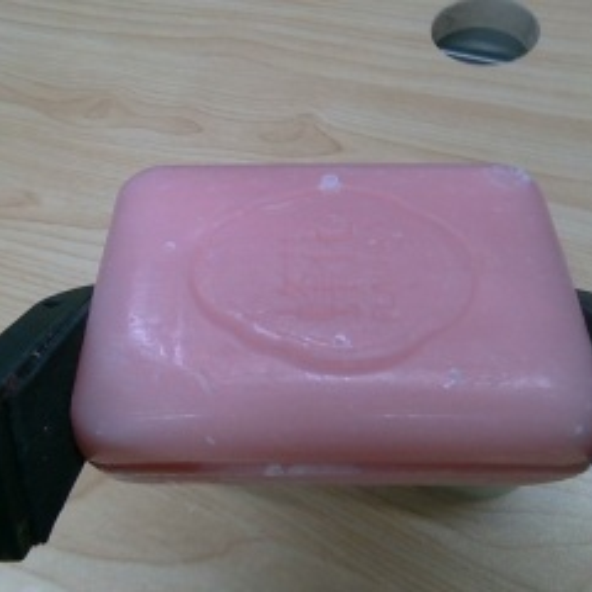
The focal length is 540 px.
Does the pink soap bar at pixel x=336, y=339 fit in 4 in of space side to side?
Yes

